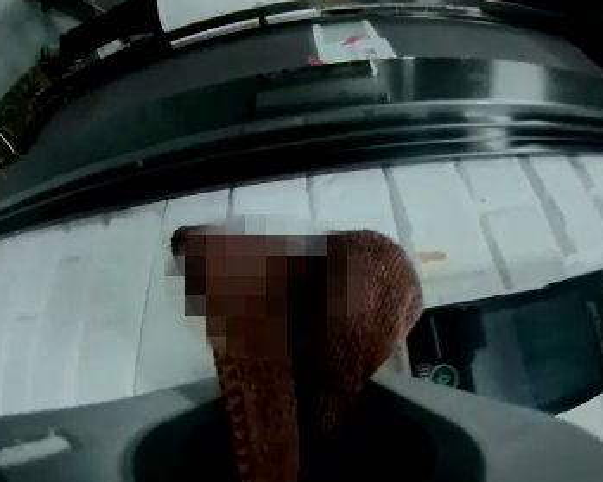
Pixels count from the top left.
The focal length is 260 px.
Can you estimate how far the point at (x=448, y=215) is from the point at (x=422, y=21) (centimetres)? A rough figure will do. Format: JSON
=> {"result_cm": 103}
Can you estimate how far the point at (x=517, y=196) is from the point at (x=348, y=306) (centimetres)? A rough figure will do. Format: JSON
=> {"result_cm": 19}
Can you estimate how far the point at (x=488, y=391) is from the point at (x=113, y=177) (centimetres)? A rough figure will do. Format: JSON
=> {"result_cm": 31}
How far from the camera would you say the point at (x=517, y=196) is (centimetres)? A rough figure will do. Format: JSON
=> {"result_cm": 17}
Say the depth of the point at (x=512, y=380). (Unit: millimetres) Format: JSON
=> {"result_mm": 98}
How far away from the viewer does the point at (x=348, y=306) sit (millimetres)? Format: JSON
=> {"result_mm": 73}
